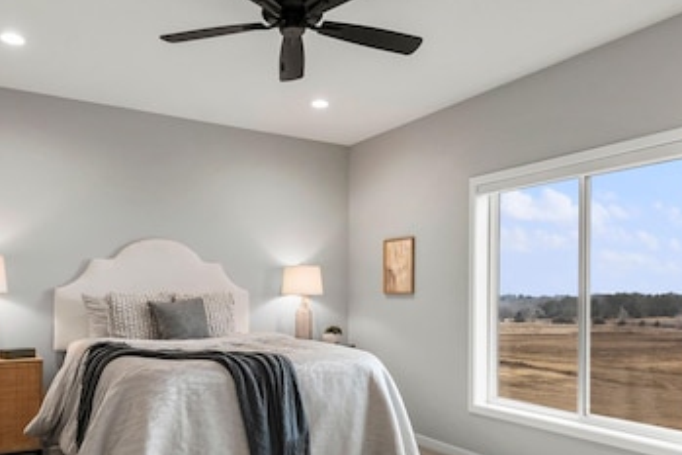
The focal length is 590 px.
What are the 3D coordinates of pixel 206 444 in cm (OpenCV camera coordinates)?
(-65, 104, 271)

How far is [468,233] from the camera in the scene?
4.61 m

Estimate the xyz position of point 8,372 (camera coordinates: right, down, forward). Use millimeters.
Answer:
(-2190, 950, 3663)

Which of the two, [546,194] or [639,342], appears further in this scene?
[546,194]

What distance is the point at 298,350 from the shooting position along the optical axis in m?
3.49

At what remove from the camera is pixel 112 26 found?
11.2ft

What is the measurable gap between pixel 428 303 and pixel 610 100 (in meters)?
2.00

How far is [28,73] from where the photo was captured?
160 inches

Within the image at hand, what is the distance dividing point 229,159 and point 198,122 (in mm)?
412

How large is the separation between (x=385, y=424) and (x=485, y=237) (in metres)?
1.88

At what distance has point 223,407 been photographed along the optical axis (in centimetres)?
279

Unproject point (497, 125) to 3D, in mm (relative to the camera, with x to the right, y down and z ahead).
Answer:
(1102, -704, 4461)

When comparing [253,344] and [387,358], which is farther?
[387,358]

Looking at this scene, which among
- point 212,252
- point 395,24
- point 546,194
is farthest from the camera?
point 212,252

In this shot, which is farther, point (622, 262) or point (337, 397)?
point (622, 262)

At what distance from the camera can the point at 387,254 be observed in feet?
17.7

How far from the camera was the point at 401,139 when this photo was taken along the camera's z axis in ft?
17.7

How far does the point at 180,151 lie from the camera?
5.08 meters

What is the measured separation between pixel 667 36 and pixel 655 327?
5.26 feet

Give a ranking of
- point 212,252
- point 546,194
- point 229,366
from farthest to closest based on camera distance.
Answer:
point 212,252
point 546,194
point 229,366

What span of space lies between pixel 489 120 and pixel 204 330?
261cm

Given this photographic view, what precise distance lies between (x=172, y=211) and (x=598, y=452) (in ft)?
11.8

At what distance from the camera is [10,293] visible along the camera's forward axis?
13.7 feet
